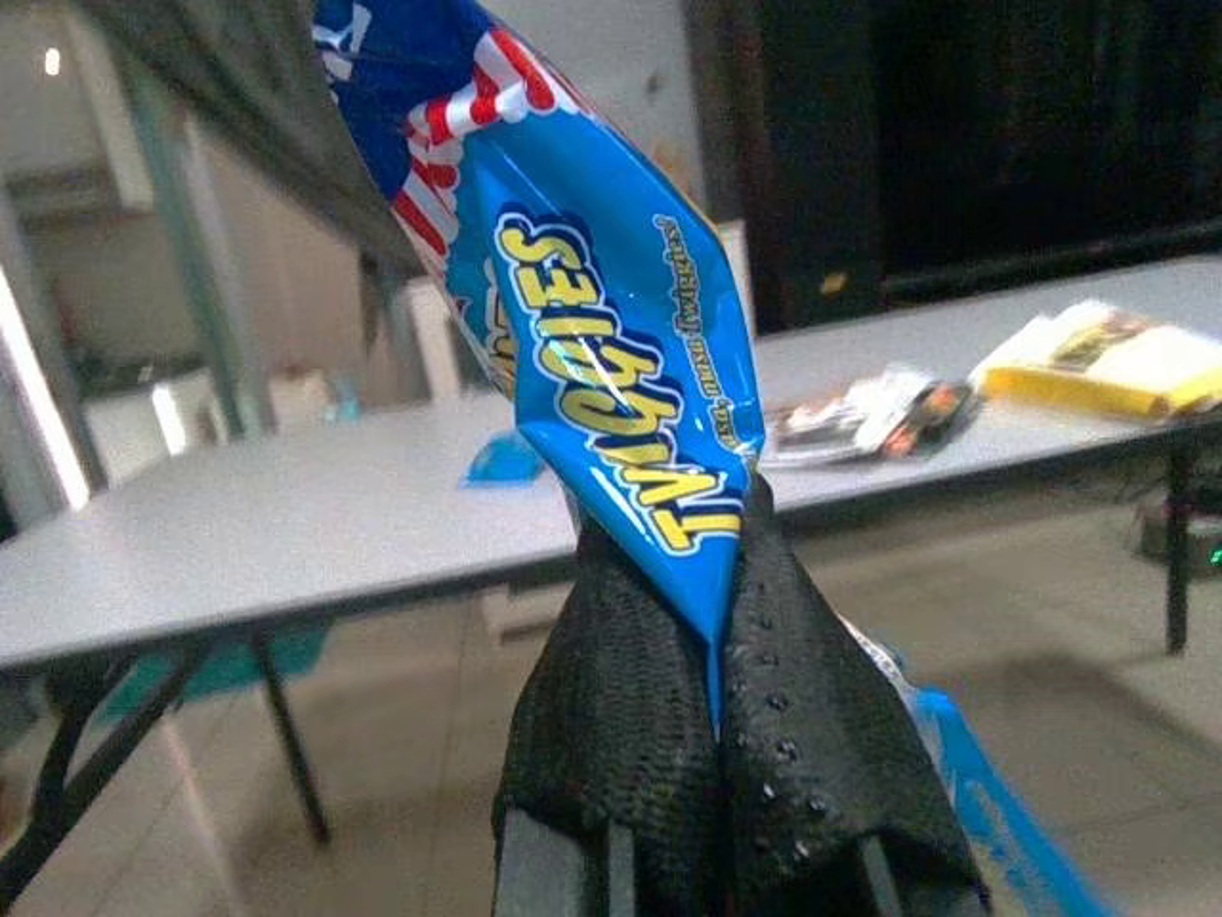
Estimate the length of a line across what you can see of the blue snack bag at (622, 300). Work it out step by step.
Actual size ~ 3.3 cm
Opposite edges: (491, 377), (719, 244)
Size in the image = sqrt((719 - 491)**2 + (377 - 244)**2) = 264 px
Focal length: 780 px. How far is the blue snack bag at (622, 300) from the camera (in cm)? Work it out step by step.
Distance = focal length * actual size / size in the image = 780 * 3.3 / 264 = 9.8 cm
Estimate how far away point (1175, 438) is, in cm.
53.5
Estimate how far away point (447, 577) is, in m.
0.508
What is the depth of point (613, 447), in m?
0.088
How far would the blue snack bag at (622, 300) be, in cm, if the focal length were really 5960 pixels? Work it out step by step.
Distance = focal length * actual size / size in the image = 5960 * 3.3 / 264 = 74.5 cm
